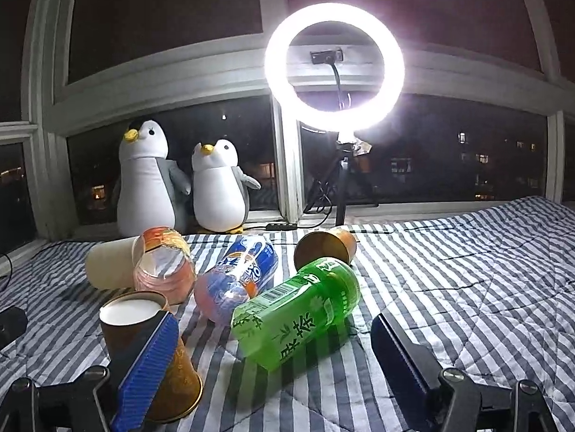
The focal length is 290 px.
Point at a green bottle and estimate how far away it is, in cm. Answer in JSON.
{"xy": [300, 314], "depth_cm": 22.9}
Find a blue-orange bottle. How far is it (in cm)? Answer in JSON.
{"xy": [237, 277], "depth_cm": 28.3}
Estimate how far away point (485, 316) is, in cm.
24.2
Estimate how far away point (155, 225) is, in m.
0.59
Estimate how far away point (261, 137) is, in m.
0.67
